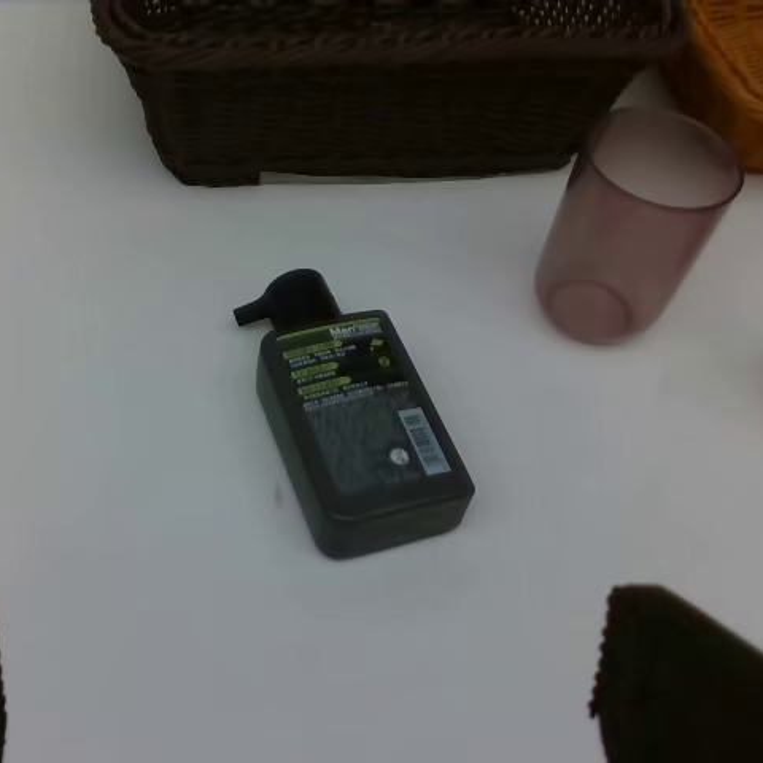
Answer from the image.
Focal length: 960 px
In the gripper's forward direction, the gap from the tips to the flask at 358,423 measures 10.1 inches.
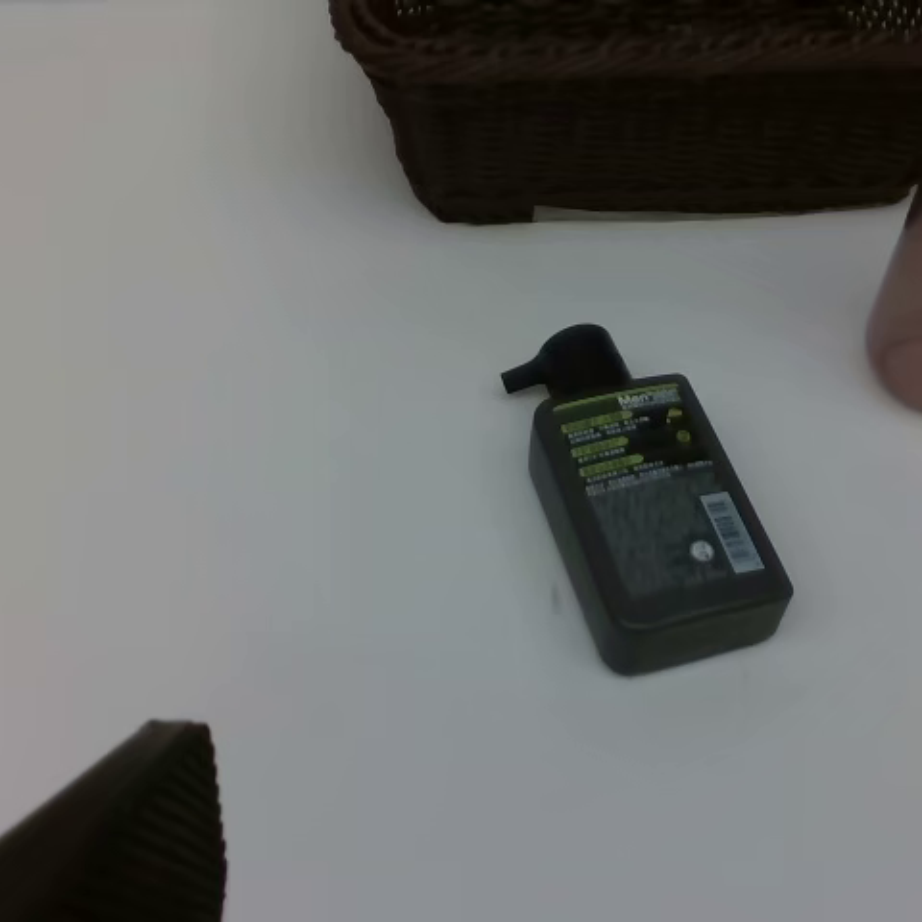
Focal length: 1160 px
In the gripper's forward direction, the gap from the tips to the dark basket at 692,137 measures 16.1 inches.
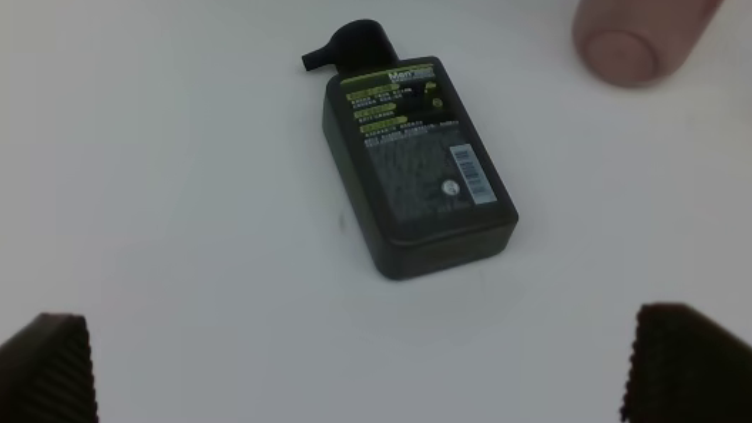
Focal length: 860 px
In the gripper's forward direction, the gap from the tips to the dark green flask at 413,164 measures 10.0 inches.
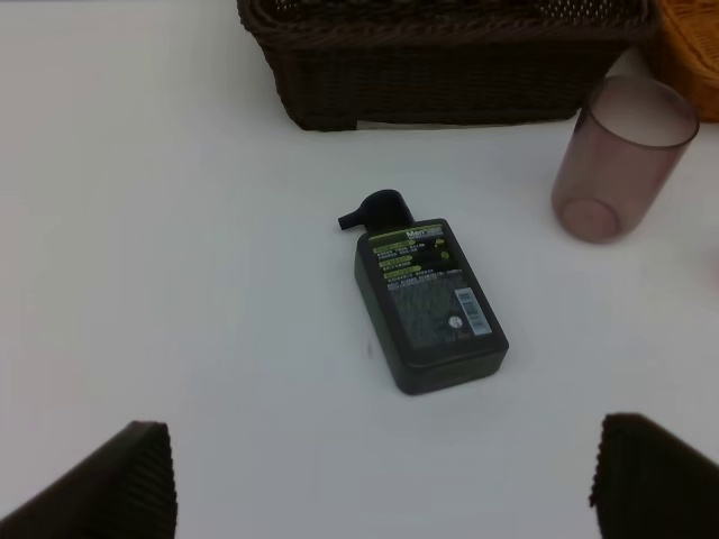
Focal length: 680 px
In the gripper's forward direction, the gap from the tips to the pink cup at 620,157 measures 11.9 inches.
